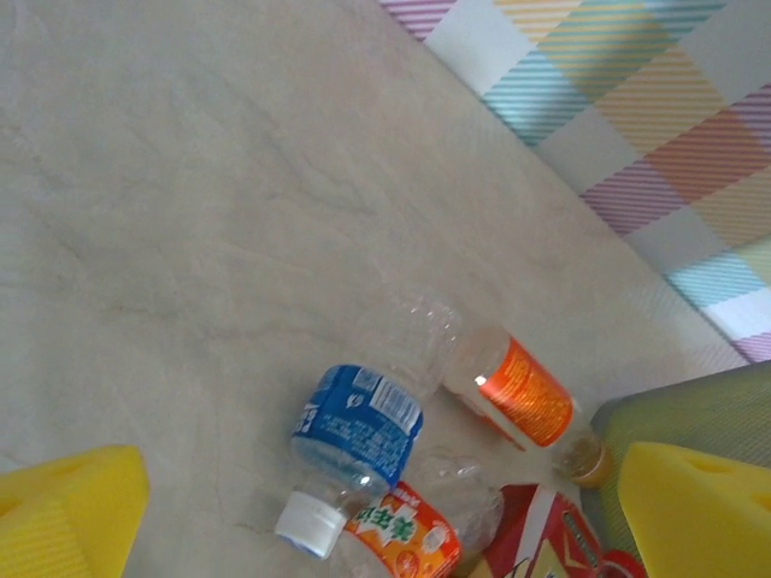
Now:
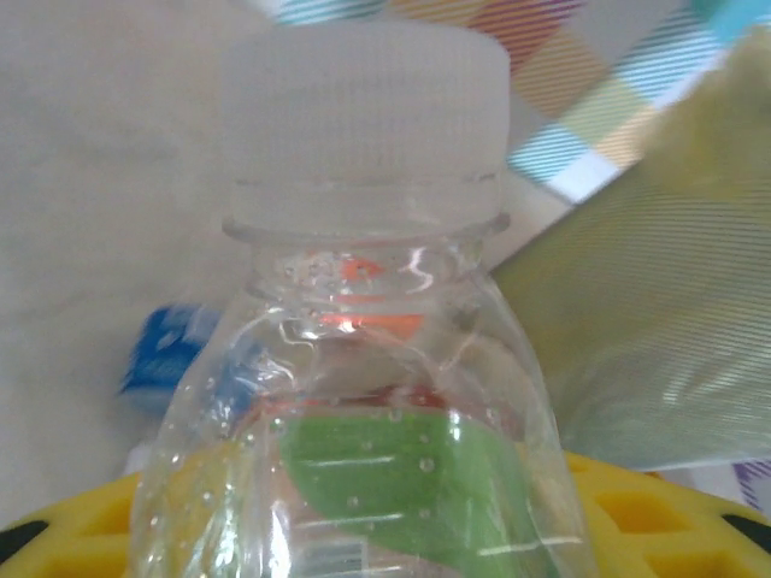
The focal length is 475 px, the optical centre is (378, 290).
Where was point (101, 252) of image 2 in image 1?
[301, 288]
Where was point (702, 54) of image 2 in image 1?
out of view
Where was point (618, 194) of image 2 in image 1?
out of view
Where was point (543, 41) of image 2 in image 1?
[750, 172]
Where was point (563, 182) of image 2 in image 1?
[722, 311]
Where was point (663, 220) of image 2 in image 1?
out of view
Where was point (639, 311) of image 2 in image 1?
out of view
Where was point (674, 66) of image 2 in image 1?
out of view
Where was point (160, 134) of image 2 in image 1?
[368, 188]
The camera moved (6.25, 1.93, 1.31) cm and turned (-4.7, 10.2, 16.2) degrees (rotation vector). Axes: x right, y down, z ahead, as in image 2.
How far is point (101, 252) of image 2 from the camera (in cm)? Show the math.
Match in image 1: (301, 288)
Lens distortion: small
With the camera's turn undone = (301, 288) rotated by (4.7, -10.2, -16.2) degrees = (209, 283)
Shift in x = 209 - 101 = 108 px
Pixels from centre = 209 - 378 = -169 px
Depth = (focal length × move right - pixels from centre × move ahead) / shift = (475 × 6.25 - (-169) × 1.31) / 108 = (2968.75 - (-221.39)) / 108 = 3190.14 / 108 = 29.5 cm
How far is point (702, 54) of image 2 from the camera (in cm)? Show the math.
Match in image 1: out of view, so can't triangulate
Depth ≈ 54.2 cm
